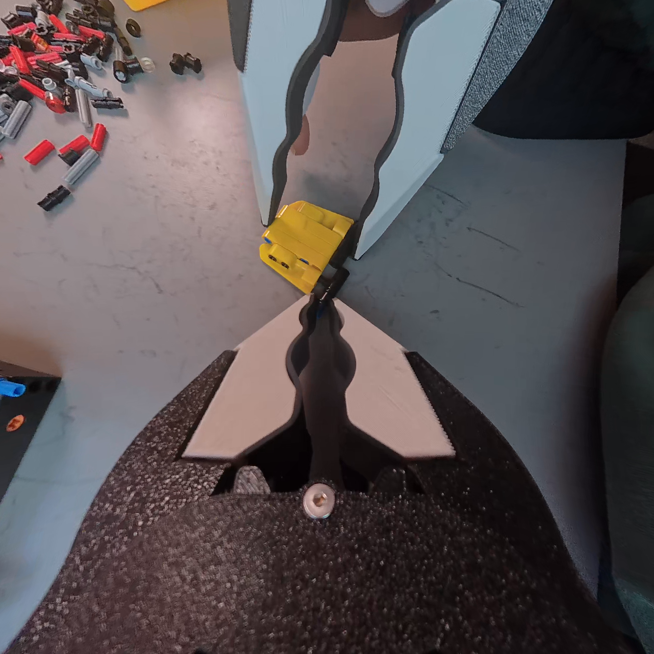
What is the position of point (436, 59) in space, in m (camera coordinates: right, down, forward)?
(0.037, -0.091, 0.093)

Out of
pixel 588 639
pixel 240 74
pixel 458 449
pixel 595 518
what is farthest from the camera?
pixel 595 518

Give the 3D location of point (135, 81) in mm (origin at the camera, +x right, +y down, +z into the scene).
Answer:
(-120, -153, 171)

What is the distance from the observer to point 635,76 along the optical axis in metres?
0.191

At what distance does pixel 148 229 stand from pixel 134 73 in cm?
10.8

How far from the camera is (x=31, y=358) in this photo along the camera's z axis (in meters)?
0.132

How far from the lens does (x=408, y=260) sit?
168mm

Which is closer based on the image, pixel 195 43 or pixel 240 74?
pixel 240 74

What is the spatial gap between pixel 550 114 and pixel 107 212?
288mm

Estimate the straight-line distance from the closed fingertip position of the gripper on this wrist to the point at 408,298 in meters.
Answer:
0.049

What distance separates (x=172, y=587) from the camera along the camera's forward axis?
1.64 inches

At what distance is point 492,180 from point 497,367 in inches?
5.03

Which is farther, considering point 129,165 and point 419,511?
point 129,165

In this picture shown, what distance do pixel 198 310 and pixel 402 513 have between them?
134 mm

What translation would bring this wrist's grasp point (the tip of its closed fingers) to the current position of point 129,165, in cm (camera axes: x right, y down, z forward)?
(-11.5, -7.9, 0.7)

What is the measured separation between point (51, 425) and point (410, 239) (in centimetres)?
21.1

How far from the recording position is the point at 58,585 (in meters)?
0.047

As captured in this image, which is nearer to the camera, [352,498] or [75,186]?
[352,498]

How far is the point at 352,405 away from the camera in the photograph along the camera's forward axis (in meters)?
0.076

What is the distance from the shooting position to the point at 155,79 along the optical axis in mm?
173

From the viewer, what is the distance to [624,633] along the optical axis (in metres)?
0.131

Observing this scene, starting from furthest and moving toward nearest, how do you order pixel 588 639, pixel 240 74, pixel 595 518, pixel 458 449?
pixel 595 518 > pixel 240 74 > pixel 458 449 > pixel 588 639

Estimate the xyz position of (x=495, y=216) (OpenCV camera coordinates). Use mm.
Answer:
(111, -73, 181)

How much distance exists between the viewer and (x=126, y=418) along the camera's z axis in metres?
0.132

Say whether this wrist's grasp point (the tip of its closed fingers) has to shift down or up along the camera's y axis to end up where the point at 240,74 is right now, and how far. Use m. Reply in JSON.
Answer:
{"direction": "up", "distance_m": 0.082}

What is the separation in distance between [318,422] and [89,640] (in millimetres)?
109

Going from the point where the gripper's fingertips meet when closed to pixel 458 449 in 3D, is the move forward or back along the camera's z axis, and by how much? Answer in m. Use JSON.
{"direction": "back", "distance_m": 0.087}
